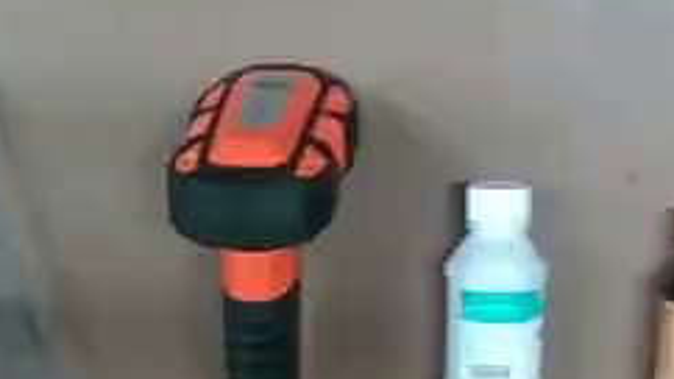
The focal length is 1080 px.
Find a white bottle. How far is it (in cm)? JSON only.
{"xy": [494, 271], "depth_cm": 48.0}
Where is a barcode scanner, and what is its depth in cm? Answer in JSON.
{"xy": [271, 140], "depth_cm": 43.6}
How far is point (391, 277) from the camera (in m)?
0.522
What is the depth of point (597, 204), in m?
0.510
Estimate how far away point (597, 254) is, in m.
0.517
